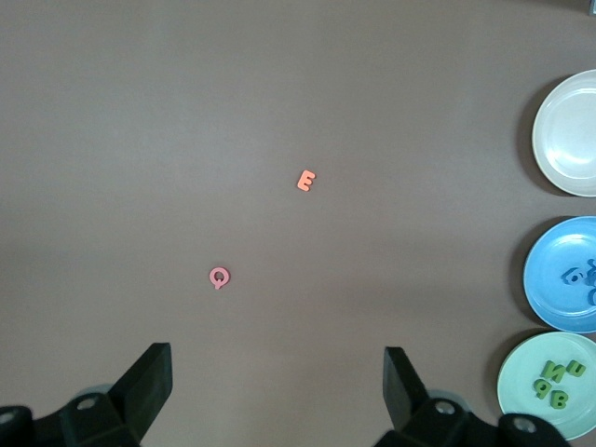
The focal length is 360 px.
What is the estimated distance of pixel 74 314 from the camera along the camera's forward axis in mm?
643

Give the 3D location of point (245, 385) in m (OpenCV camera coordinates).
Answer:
(-0.100, 0.285, 0.650)

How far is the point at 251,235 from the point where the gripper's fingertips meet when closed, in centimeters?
46.6

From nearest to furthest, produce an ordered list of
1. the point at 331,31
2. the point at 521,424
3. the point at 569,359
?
the point at 521,424
the point at 331,31
the point at 569,359

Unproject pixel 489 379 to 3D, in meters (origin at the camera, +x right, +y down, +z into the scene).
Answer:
(0.336, 0.271, 0.639)

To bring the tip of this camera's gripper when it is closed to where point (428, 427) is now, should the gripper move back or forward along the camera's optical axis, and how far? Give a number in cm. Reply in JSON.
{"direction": "back", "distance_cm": 6.9}

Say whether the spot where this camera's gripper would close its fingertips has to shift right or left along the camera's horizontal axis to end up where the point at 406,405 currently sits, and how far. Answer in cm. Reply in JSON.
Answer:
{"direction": "right", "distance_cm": 4.5}

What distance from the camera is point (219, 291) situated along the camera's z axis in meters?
0.633

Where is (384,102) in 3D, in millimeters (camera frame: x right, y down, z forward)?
(138, -206, 595)

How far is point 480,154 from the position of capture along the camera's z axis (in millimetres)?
600

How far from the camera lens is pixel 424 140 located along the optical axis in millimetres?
600

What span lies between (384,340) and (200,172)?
43.2cm

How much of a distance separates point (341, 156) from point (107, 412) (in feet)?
1.792

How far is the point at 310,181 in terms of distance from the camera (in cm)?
60.6

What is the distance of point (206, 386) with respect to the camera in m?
0.652

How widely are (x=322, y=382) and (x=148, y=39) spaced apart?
0.660 metres

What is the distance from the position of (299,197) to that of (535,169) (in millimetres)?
399

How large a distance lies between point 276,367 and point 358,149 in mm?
408

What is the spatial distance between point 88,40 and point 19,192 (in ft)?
0.941

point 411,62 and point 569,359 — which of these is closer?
point 411,62

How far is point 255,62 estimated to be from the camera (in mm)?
593

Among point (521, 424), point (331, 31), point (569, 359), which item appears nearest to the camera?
point (521, 424)

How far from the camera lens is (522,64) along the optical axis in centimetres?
58.5

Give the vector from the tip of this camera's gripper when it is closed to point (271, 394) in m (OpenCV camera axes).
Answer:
(-0.043, 0.240, 0.486)

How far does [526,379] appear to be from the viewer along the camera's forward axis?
631mm

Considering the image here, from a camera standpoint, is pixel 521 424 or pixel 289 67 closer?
pixel 521 424

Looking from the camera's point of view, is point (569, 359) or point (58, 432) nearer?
point (58, 432)
